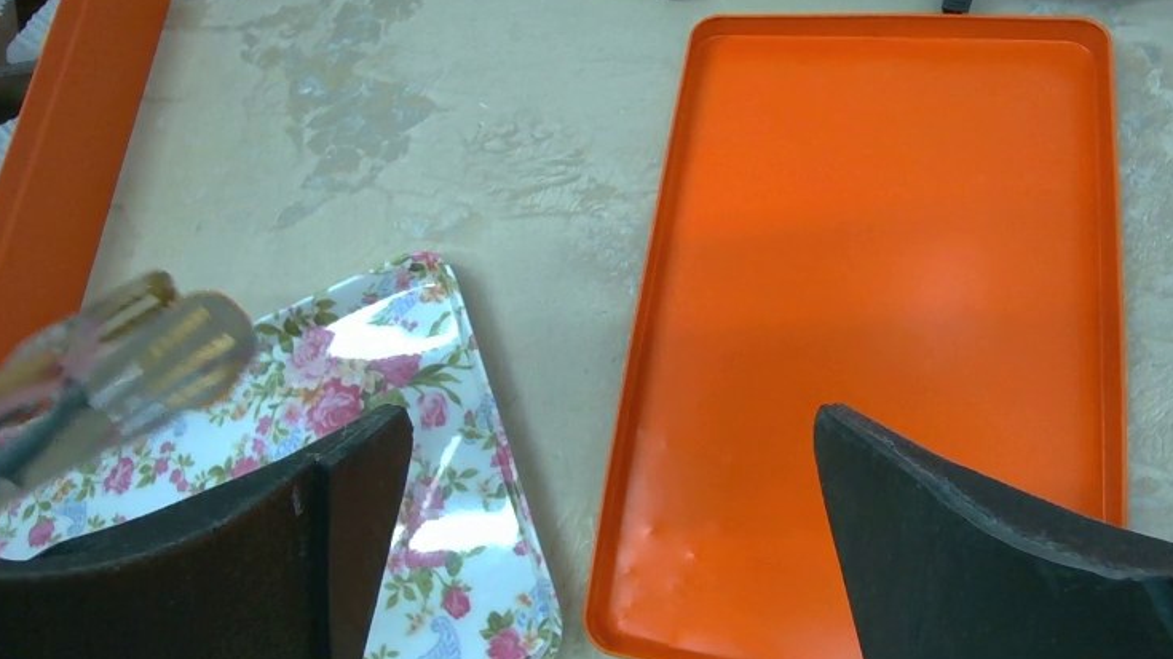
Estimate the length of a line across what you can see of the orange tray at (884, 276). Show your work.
Real size ≈ 20.6 cm
Opposite edges: (638, 311), (1123, 389)
Apparent size = √((1123 − 638)² + (389 − 311)²) = 491 px
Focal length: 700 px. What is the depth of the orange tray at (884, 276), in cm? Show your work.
Distance = focal length × real size / apparent size = 700 × 20.6 / 491 = 29.4 cm
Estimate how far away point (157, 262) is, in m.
0.405
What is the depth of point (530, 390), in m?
0.335
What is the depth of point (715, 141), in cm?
35.8
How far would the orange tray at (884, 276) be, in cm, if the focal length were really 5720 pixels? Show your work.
Distance = focal length × real size / apparent size = 5720 × 20.6 / 491 = 240.0 cm
